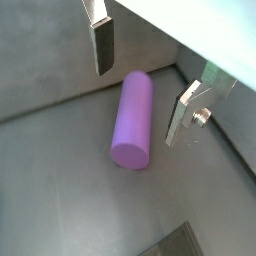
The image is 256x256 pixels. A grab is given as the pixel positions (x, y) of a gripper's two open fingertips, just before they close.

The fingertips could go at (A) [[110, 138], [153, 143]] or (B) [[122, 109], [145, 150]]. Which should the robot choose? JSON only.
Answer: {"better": "A", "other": "too_narrow"}

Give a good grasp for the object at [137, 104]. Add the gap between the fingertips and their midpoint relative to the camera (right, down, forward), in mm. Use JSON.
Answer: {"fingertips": [[111, 117], [157, 125]], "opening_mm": 69, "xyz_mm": [14, -8, 234]}

